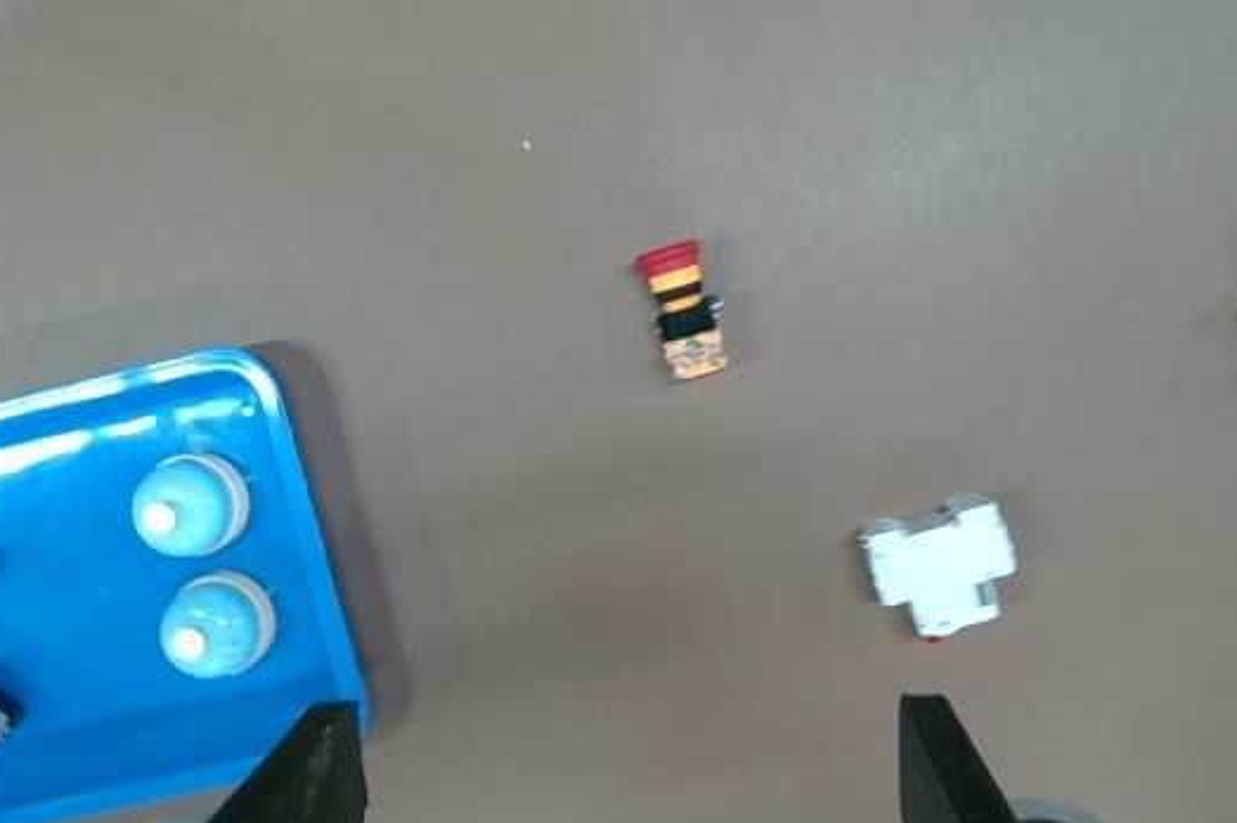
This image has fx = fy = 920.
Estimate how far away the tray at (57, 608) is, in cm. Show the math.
Actual span ≈ 26.4 cm
Opposite edges: (53, 391), (155, 797)
Span in the image = sqrt((155 - 53)^2 + (797 - 391)^2) = 419 px
Depth = focal length * actual span / span in the image = 920 * 26.4 / 419 = 58.0 cm
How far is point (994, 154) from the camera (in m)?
0.537
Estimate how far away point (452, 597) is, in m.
0.581
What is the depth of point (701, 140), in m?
0.546
